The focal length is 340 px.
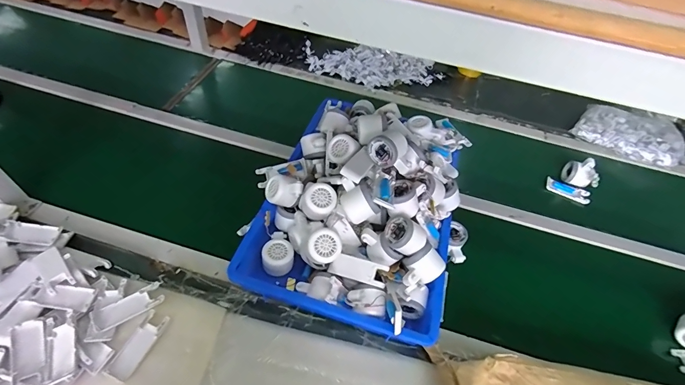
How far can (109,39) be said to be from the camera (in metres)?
1.170

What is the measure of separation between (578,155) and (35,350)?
1.186m

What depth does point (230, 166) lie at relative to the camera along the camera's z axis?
1060mm

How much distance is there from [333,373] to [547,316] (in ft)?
1.514

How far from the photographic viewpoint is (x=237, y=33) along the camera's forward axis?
1.136m

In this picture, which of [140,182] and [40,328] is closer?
[40,328]

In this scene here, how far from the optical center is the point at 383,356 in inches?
22.79

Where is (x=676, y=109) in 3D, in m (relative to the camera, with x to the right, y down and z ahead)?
(0.248, -0.061, 0.255)

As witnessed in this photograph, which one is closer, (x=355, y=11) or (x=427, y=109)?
(x=355, y=11)

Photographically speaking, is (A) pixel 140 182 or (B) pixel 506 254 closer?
(B) pixel 506 254

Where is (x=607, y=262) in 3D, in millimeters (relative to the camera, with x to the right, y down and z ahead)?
(577, 153, 749)

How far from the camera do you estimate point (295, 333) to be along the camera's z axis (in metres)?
0.590

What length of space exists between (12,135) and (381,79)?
3.306ft

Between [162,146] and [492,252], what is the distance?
88.3 cm

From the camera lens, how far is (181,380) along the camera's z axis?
528 mm

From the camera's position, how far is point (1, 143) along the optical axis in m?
0.864

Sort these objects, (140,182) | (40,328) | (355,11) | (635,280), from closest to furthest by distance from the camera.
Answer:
(355,11) → (40,328) → (635,280) → (140,182)

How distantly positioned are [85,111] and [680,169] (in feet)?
5.277

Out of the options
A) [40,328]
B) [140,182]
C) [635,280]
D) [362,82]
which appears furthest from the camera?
[362,82]

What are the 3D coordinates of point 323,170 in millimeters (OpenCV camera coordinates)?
(-40, -46, 715)

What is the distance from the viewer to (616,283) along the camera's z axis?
0.726m

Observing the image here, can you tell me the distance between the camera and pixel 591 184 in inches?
33.46

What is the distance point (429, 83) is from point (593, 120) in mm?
490
